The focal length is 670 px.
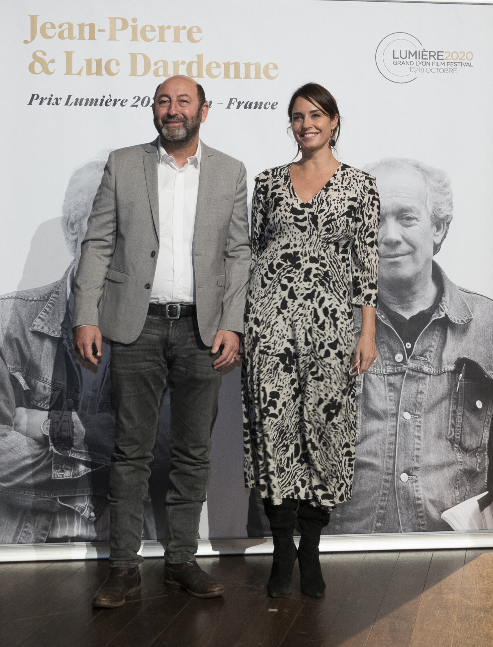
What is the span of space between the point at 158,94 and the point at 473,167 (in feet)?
4.92

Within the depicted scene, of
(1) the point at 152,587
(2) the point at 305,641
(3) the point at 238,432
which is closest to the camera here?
(2) the point at 305,641

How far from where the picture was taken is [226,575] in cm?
279

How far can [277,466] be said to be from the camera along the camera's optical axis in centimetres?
250

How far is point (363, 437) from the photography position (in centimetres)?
309

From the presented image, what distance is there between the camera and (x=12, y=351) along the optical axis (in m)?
3.02

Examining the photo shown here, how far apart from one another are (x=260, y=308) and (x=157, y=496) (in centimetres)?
110

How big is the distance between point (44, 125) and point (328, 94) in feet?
4.15

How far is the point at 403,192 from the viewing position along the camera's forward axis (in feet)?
10.1

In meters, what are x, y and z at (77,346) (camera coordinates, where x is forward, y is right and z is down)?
(2.52, -0.63, 0.09)

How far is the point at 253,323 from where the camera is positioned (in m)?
2.51

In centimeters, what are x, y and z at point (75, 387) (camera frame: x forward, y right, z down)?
(303, -77, 29)

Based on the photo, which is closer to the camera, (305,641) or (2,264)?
(305,641)

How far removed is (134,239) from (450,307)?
1.51 metres

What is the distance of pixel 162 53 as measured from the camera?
2986mm

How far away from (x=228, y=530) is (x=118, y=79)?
2.09 m

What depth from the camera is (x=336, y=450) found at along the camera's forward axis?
8.25 ft

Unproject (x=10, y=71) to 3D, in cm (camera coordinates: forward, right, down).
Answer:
(294, -103, -110)

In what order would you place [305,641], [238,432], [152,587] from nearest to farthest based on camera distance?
1. [305,641]
2. [152,587]
3. [238,432]

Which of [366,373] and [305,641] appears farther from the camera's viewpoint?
[366,373]

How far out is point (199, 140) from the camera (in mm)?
2676

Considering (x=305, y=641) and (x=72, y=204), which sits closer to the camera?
(x=305, y=641)

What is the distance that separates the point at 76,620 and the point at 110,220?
144cm
